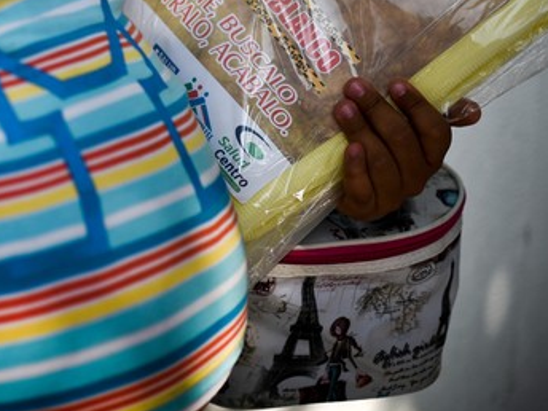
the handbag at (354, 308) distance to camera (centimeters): 119.1
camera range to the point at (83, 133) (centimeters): 98.8
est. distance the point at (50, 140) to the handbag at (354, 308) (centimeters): 30.3
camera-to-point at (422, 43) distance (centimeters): 113.6
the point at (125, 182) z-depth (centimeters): 99.8
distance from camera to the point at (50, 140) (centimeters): 97.4
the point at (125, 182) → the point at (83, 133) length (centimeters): 3.5
